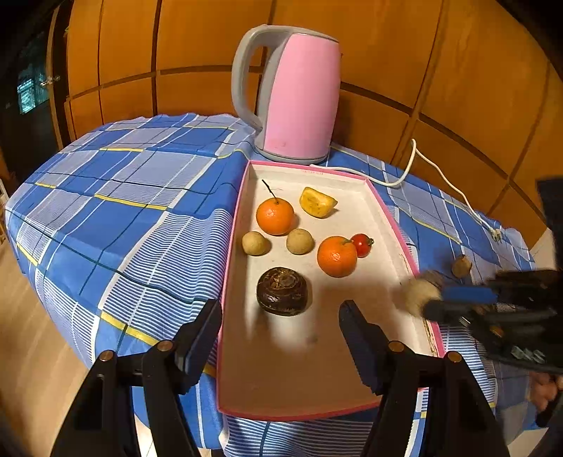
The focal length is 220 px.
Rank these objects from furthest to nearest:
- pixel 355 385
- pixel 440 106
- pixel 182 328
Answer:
pixel 440 106 → pixel 355 385 → pixel 182 328

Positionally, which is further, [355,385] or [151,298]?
[151,298]

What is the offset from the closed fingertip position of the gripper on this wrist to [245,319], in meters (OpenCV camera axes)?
(-0.027, 0.026, 0.038)

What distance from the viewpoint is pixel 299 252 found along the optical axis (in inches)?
8.50

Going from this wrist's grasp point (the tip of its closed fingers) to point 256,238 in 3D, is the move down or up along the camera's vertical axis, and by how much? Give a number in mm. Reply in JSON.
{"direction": "up", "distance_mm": 41}

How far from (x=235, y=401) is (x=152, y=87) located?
31.90 inches

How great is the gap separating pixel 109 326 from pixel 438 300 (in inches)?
10.98

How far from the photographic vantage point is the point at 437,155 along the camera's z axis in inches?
16.25

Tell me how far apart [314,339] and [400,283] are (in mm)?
124

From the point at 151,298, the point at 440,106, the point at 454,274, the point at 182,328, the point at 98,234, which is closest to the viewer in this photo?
the point at 182,328

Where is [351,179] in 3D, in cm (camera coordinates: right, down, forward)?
(11.1, -10.2, 31.1)

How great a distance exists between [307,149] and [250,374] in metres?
0.335

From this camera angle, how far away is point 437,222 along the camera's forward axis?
336mm

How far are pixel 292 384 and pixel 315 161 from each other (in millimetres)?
343

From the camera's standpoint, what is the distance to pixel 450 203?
16.00 inches

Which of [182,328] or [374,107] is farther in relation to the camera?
[374,107]

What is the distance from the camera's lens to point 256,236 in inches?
8.03

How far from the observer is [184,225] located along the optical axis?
0.233 metres

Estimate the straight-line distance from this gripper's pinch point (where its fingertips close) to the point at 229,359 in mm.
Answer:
62

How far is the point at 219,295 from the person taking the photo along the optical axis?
0.157m

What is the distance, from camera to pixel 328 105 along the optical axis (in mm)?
295

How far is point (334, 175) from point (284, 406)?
0.298 meters

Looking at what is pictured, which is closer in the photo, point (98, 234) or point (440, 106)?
point (98, 234)

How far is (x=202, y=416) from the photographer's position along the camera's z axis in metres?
0.110

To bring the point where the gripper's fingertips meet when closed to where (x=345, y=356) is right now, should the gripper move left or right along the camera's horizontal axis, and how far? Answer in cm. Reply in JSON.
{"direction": "right", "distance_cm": 5.5}

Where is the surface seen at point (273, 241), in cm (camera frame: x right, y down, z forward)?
(-0.6, -0.4, 23.1)

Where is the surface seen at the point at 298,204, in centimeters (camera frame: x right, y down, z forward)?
(2.5, -5.3, 28.2)
